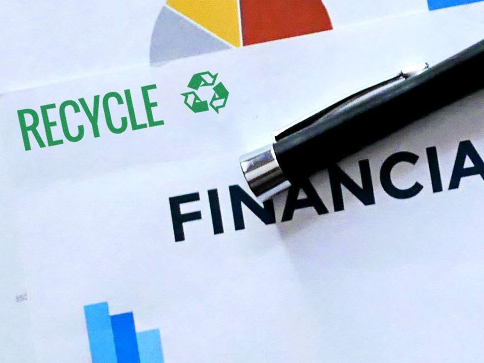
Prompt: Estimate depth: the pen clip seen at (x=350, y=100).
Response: Close to 25.8 cm.

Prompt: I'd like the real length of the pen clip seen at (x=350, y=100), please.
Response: My estimate is 3.8 cm.

